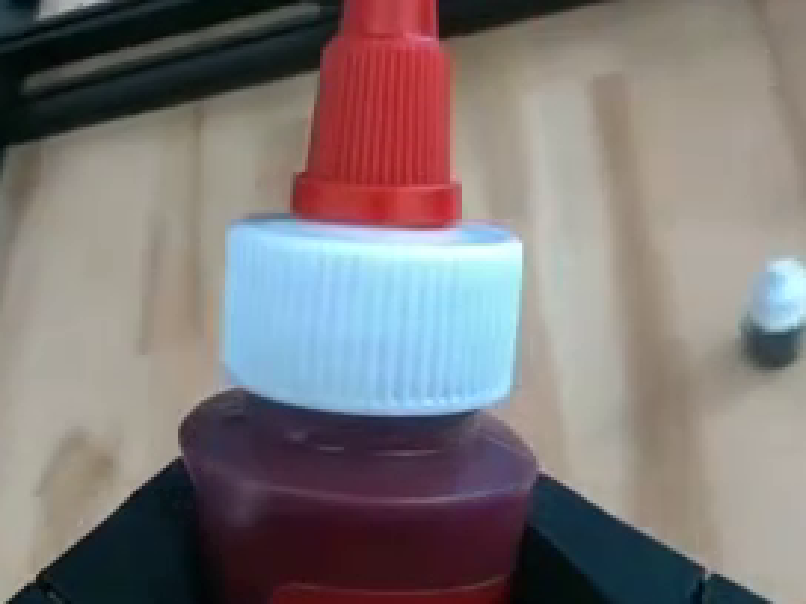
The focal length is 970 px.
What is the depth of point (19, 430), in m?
0.43
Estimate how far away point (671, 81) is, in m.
0.40
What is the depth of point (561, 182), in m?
0.39
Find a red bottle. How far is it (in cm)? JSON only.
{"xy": [354, 463], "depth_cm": 8.4}
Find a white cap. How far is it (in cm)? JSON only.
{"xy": [368, 330], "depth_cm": 8.1}
